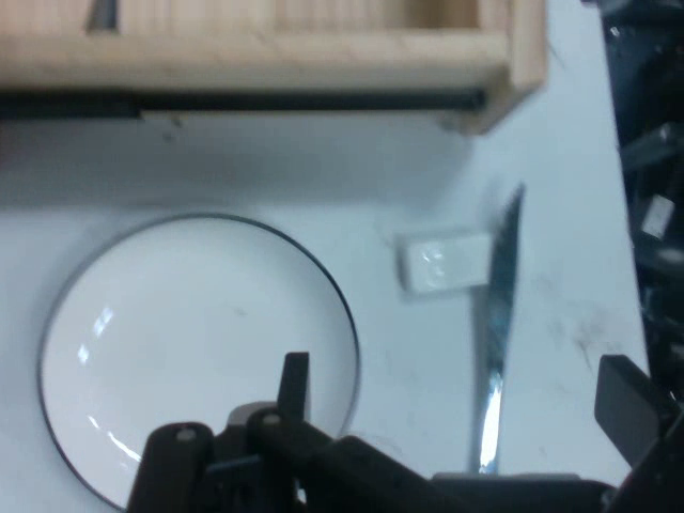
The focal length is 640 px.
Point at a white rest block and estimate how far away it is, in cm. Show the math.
Position in the image: (438, 264)
Edges: (401, 268), (489, 258)
Span in the image = sqrt((489 - 401)^2 + (268 - 258)^2) = 89 px
Actual span ≈ 5.2 cm
Distance = focal length * actual span / span in the image = 640 * 5.2 / 89 = 37.4 cm
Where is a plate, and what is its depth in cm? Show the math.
Position in the image: (176, 326)
Edges: (42, 398), (342, 297)
Span in the image = sqrt((342 - 42)^2 + (398 - 297)^2) = 317 px
Actual span ≈ 17.6 cm
Distance = focal length * actual span / span in the image = 640 * 17.6 / 317 = 35.5 cm
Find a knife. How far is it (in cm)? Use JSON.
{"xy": [499, 301], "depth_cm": 38.7}
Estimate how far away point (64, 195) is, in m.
0.392
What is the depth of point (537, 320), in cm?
39.4
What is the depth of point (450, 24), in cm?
35.2
